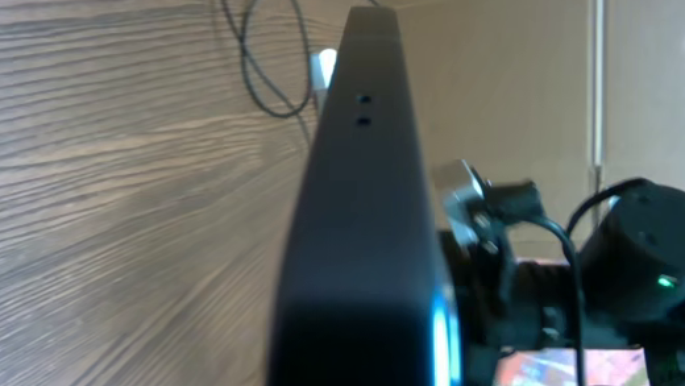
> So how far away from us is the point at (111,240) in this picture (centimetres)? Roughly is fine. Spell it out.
Thirty-six centimetres
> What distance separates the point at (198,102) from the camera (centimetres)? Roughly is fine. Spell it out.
Forty-six centimetres
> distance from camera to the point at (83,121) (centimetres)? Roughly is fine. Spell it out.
Thirty-four centimetres
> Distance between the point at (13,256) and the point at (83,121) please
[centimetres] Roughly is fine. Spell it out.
Eleven centimetres
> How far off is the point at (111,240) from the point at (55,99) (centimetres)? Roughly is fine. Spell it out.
Twelve centimetres
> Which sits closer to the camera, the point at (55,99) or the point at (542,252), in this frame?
The point at (55,99)
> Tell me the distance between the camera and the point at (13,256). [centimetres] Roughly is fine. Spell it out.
Thirty centimetres
